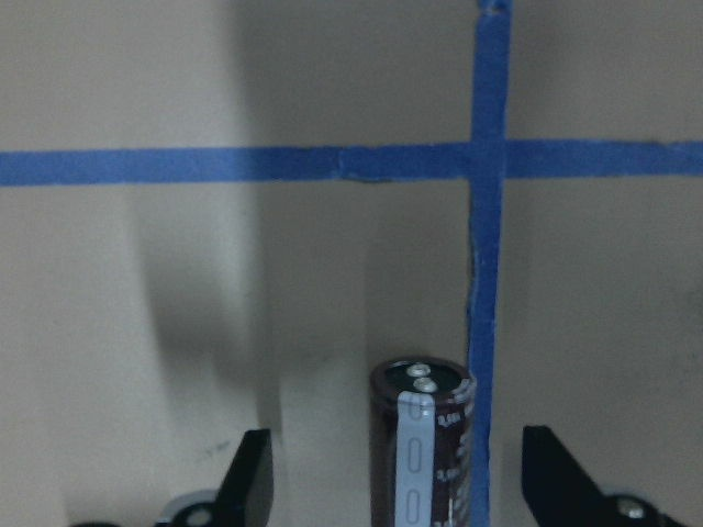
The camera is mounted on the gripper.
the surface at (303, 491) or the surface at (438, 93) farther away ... surface at (303, 491)
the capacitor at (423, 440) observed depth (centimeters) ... 14.2
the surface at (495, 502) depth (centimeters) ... 17.7
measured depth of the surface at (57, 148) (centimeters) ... 14.7
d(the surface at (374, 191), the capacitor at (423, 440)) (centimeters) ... 7.3
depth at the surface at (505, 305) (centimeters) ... 16.0
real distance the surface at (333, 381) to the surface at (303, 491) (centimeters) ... 4.2
